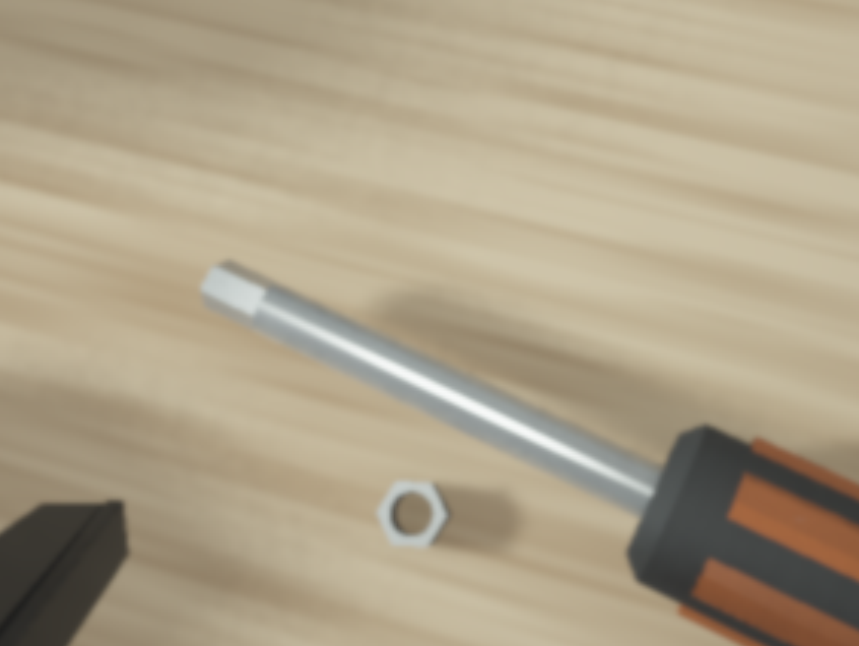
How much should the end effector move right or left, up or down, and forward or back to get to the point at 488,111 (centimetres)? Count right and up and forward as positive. (-0.2, 4.1, 6.8)
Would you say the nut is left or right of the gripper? left
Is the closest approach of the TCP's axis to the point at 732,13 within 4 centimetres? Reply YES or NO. NO
